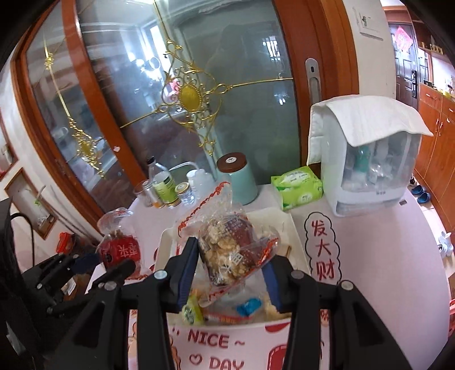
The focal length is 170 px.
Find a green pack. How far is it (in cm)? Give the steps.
Pixel: (299, 186)
Opposite edges: (292, 170), (303, 204)
Apparent span = sqrt((303 - 292)^2 + (204 - 170)^2) = 36 px
Real span: about 9.9 cm
Depth = focal length * real span / apparent span = 170 * 9.9 / 36 = 46.8 cm
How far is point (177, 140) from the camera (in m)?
0.538
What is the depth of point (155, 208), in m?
0.633
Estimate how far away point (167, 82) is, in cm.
40.0
